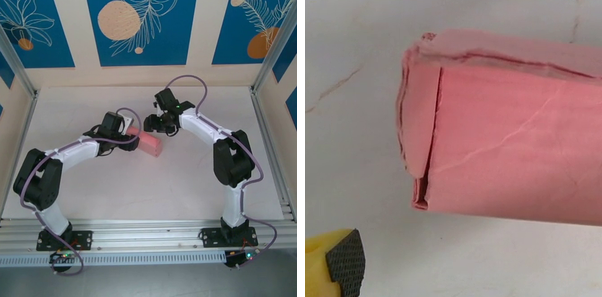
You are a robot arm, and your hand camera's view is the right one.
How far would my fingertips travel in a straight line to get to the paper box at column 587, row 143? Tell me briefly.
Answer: Around 4.0 centimeters, I'd say.
